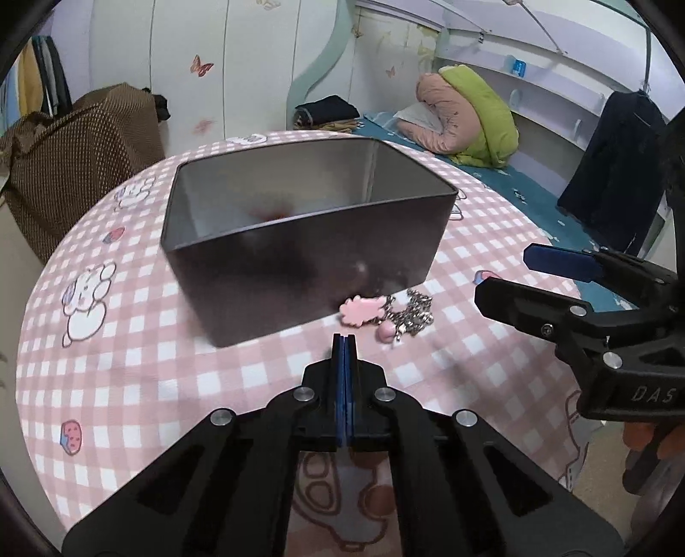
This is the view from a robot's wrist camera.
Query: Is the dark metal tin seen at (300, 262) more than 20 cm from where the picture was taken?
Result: No
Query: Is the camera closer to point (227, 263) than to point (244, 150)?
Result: Yes
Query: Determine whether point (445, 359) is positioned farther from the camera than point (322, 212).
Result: Yes
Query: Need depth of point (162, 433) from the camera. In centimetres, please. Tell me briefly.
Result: 8.6 cm.
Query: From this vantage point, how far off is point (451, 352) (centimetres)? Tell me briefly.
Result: 13.5 cm, roughly.
